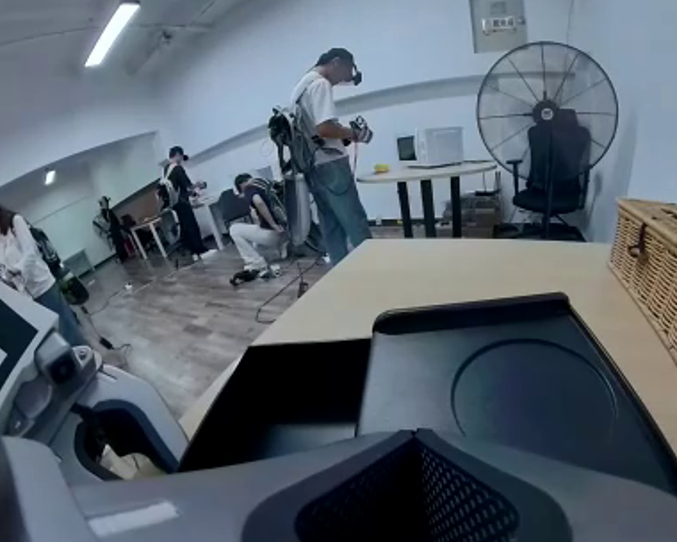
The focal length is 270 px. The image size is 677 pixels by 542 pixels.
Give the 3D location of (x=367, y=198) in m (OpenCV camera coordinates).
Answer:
(0.315, -0.832, 3.084)

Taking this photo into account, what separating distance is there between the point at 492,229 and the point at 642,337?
2306mm

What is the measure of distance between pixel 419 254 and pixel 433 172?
1206 millimetres

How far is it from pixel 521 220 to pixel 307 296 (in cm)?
246.3

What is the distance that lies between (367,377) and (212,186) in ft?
15.154

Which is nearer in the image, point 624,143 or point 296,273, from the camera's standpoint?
point 624,143

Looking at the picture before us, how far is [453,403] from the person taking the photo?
11.1 cm

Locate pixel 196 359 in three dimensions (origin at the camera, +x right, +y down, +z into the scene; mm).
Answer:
(-1064, 610, 1923)

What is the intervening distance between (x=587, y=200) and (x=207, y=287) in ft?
12.468

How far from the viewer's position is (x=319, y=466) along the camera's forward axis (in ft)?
0.242

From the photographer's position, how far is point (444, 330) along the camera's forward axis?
6.19 inches

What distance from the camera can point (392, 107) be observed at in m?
2.439

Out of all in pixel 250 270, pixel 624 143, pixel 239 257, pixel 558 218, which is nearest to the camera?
pixel 624 143

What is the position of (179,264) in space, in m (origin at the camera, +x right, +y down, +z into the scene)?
(-2.512, -0.133, 4.226)

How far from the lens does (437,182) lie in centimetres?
240.8

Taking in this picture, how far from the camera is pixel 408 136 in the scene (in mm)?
1712

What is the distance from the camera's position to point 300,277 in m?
2.671

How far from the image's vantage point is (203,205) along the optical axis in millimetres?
3935

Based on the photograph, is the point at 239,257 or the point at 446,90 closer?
the point at 446,90

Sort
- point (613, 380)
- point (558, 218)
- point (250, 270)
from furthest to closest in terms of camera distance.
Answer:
point (250, 270) > point (558, 218) > point (613, 380)

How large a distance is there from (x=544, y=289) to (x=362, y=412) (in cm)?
28.3

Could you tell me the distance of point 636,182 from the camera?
0.795 meters
